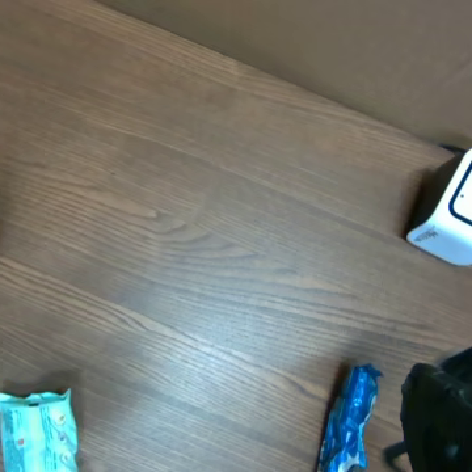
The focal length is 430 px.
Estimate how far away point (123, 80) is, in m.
0.566
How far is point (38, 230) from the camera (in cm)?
49.6
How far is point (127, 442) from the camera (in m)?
0.445
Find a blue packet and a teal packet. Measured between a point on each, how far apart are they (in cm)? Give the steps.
Blue packet: at (349, 421), depth ≈ 45.1 cm
Teal packet: at (37, 417), depth ≈ 41.1 cm
Gap in the image plane ≈ 32.0 cm
Depth gap = 45.1 − 41.1 = 4.0 cm
Total distance = √(gap in the image plane² + depth gap²) = √(32.0² + 4.0²) = 32.2 cm
